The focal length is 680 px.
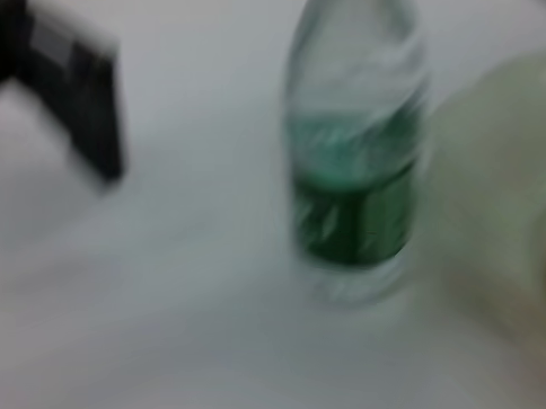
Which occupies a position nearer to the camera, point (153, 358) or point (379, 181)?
point (379, 181)

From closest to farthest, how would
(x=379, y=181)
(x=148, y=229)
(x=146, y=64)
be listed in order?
1. (x=379, y=181)
2. (x=148, y=229)
3. (x=146, y=64)

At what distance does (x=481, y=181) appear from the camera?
359 mm

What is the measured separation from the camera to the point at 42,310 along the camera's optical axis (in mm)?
354

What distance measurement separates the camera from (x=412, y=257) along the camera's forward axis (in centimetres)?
35.7

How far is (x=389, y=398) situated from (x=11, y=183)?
0.26 m

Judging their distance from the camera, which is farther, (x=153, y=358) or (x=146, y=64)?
(x=146, y=64)

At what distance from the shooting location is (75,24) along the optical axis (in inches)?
21.66

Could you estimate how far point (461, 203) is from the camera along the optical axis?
33.8 centimetres

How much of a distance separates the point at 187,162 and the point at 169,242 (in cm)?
6.6

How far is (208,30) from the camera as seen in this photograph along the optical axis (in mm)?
529

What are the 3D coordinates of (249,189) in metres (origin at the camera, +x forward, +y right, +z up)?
(0.403, -0.014, 0.009)

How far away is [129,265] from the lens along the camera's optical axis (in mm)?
370

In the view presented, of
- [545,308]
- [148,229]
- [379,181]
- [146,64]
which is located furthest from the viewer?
[146,64]

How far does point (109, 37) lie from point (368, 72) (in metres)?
0.33

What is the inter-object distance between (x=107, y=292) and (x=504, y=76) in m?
0.24

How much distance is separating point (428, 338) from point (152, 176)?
0.634 feet

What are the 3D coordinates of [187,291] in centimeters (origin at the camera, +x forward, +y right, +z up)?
(35.4, -4.4, -4.5)

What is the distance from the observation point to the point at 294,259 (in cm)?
36.3

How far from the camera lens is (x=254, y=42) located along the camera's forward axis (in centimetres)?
51.4

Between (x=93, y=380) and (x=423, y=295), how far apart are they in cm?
16.3

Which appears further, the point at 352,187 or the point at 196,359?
the point at 196,359

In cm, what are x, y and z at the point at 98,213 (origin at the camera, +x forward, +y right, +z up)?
(39.9, -10.0, -0.5)
